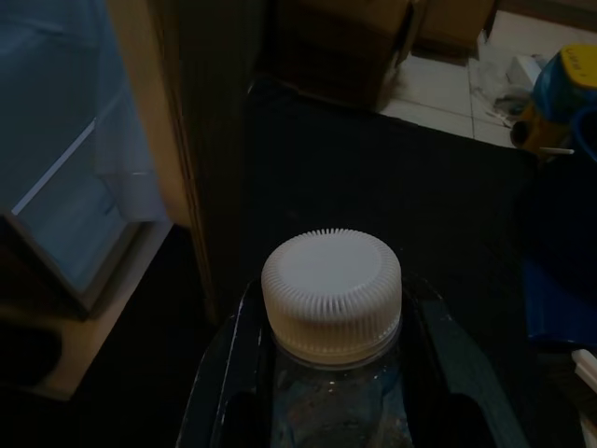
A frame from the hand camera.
need width of the ribbed white cap @ (331, 285)
2.6 cm.
What is the depth value of the ribbed white cap @ (331, 285)?
6.9 cm.
